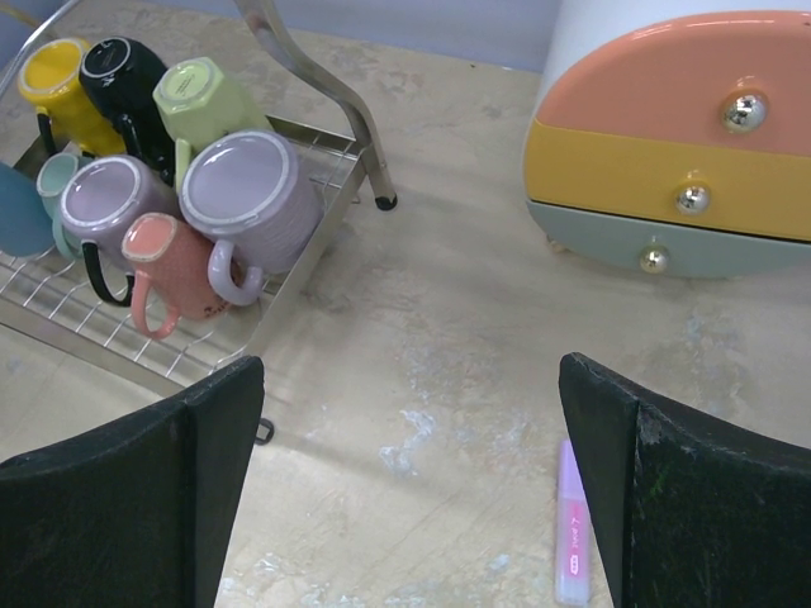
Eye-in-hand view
- left or right for the salmon mug at (167, 253)
A: left B: right
- A
- left or right for the cup at (117, 189)
A: right B: left
- B
- What is the projected distance from the fingertips to the salmon mug at (167, 253) along the approach direction?
A: 43 millimetres B: 90 millimetres C: 20 millimetres D: 188 millimetres
- D
- if the hand moves 510 millimetres straight ahead, does it still fall short of the cup at (117, 189)
A: No B: Yes
- A
